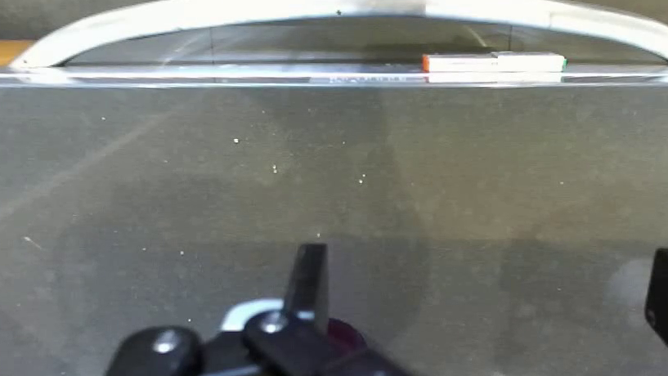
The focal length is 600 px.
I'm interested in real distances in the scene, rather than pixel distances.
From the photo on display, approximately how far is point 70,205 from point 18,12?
1009 millimetres

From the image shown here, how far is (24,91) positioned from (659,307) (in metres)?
0.40

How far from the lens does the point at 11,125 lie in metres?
0.41

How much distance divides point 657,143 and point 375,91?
0.19 m

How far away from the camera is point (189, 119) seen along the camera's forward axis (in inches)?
15.91

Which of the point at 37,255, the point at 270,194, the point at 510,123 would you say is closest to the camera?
the point at 510,123

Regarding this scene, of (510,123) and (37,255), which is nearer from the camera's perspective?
(510,123)

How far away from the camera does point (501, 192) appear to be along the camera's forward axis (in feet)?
1.32

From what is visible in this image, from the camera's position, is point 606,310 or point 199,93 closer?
point 199,93

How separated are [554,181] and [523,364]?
146 mm

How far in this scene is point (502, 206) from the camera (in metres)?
0.41

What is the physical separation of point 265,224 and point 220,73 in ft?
0.36

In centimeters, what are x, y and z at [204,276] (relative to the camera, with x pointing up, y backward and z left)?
(-6.4, -43.8, 9.2)

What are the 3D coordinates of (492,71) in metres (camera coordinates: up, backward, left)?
(0.081, -0.410, -0.110)

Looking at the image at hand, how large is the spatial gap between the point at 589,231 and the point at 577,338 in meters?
0.09

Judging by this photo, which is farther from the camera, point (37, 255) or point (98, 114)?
point (37, 255)

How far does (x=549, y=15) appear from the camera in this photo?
0.46 m

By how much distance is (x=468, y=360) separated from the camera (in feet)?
1.46

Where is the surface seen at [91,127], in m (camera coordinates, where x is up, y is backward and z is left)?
(0.039, -0.412, 0.159)

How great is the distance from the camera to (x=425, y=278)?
1.401ft

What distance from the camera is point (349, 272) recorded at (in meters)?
0.43

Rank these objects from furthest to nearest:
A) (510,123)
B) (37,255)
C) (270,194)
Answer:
(37,255)
(270,194)
(510,123)

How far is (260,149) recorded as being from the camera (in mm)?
407
